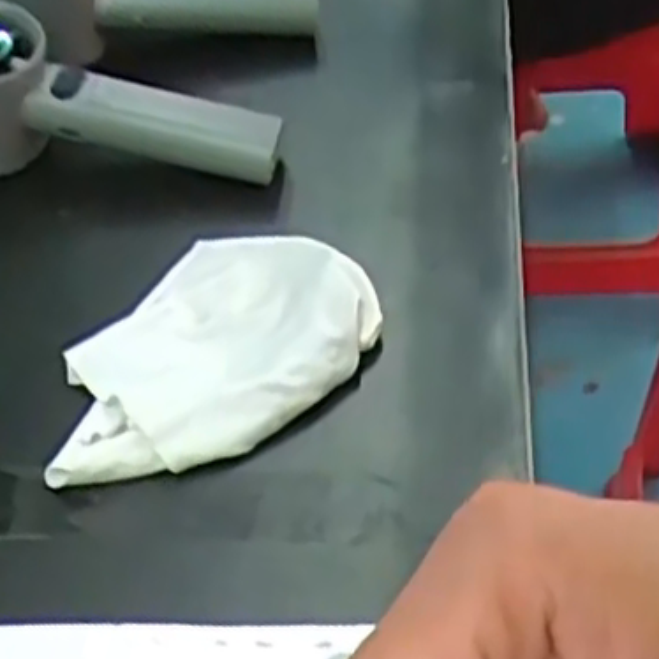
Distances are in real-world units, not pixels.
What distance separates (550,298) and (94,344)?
106.0 cm

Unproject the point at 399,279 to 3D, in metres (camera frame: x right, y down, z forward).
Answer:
(0.029, -0.021, 0.461)

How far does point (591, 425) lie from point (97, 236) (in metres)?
1.051

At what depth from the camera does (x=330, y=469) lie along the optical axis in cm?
40.6

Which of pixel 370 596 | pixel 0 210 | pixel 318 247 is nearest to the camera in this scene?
pixel 370 596

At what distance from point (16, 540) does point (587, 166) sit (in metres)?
1.488

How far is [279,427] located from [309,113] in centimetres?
21.7

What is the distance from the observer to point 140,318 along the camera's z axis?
0.442 meters

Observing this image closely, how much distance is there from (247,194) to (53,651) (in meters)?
0.225

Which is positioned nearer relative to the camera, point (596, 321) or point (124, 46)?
point (124, 46)

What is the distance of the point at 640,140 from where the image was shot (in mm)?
1715

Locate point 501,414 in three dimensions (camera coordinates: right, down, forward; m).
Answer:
(0.064, 0.032, 0.416)

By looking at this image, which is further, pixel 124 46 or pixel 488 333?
pixel 124 46

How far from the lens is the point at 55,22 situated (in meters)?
0.571

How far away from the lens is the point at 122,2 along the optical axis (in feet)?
1.916

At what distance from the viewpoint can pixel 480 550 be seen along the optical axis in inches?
6.58

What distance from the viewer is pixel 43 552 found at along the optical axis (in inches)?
15.16

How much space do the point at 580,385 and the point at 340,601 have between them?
1.110 metres

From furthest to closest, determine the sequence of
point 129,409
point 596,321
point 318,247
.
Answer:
point 596,321
point 318,247
point 129,409

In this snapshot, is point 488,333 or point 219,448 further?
point 488,333

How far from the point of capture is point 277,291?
440 millimetres

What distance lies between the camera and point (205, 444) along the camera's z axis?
1.314ft

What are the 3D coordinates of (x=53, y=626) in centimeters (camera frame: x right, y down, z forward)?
(-8.6, 9.3, 36.3)
